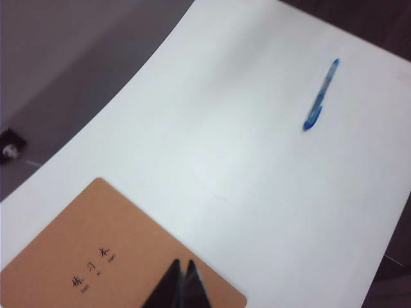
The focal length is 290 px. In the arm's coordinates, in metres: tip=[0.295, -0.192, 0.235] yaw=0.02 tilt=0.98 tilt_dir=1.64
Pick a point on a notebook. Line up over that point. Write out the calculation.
Notebook: at (96, 244)
Going straight down, the gripper lands at: (218, 295)
Error right in the image ≈ -0.153 m
Error up in the image ≈ 0.055 m
Image right, in the arm's axes = (cos(yaw), sin(yaw)) = (cos(0.02), sin(0.02)) = (1.000, 0.020)
Image up, in the arm's axes = (-sin(yaw), cos(yaw)) = (-0.020, 1.000)
Move = error right × image right + error up × image up = -0.153 × (1.000, 0.020) + 0.055 × (-0.020, 1.000) = (-0.154, 0.052) m
New position = tip + move = (0.295, -0.192) + (-0.154, 0.052) = (0.141, -0.140) m
Length of the move = √((-0.154)² + 0.052²) = 0.163 m
Already lined up (within 0.02 m)? 0.163 ≥ 0.02, so no
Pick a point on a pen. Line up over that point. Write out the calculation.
Pen: at (320, 95)
Going straight down, the gripper lands at: (218, 295)
Error right in the image ≈ 0.159 m
Error up in the image ≈ 0.289 m
Image right, in the arm's axes = (cos(yaw), sin(yaw)) = (cos(0.02), sin(0.02)) = (1.000, 0.020)
Image up, in the arm's axes = (-sin(yaw), cos(yaw)) = (-0.020, 1.000)
Move = error right × image right + error up × image up = 0.159 × (1.000, 0.020) + 0.289 × (-0.020, 1.000) = (0.153, 0.292) m
New position = tip + move = (0.295, -0.192) + (0.153, 0.292) = (0.448, 0.100) m
Length of the move = √(0.153² + 0.292²) = 0.330 m
Already lined up (within 0.02 m)? 0.330 ≥ 0.02, so no
